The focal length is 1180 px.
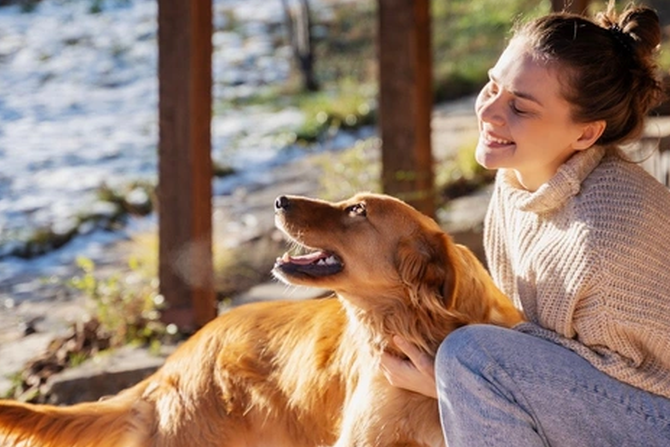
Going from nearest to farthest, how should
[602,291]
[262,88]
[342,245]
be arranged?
[602,291], [342,245], [262,88]

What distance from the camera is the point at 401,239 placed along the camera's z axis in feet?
9.08

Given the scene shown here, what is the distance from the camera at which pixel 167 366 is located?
10.9 feet

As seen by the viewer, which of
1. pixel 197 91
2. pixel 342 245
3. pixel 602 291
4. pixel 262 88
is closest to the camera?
pixel 602 291

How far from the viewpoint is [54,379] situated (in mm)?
4741

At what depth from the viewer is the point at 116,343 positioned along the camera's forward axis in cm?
542

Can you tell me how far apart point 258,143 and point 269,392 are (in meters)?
7.09

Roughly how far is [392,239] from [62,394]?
2.34 metres

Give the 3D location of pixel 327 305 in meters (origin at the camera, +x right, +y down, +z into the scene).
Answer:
(-0.02, 0.22, 3.20)

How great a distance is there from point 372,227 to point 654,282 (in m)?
0.71

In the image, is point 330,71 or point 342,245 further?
point 330,71

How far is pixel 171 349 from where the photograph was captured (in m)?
5.13

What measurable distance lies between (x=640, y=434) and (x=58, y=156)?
8.41 meters

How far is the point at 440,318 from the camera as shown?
8.89ft

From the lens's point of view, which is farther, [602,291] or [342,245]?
[342,245]

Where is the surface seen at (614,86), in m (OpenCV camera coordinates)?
(0.59, -0.29, 2.50)

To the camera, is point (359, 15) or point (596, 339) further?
point (359, 15)

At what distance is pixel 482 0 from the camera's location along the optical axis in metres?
14.4

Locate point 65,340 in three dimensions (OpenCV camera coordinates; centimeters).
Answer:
(-127, 55, 561)

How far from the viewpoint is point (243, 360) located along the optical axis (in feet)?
10.4

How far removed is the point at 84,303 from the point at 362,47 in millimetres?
7043

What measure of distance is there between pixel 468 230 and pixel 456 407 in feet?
13.5

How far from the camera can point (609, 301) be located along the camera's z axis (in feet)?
7.66
